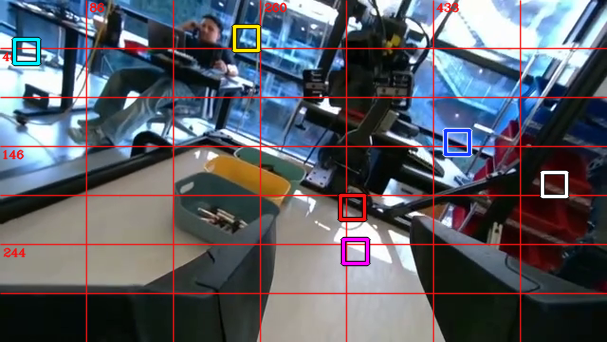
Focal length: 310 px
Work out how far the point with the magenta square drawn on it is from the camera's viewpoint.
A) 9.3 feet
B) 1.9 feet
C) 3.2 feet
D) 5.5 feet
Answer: B
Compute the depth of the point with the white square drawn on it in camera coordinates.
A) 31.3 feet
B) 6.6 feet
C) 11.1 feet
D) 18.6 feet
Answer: B
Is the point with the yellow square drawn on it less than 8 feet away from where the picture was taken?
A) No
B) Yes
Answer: A
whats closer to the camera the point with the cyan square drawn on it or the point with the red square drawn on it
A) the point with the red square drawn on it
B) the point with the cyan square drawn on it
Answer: A
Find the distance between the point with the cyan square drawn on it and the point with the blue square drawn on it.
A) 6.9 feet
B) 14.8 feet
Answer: B
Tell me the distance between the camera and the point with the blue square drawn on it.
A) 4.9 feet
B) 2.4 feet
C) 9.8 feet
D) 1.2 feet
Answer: C
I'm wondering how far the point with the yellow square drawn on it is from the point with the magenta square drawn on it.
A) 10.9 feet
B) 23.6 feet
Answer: A
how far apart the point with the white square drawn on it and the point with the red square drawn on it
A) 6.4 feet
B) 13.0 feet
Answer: A
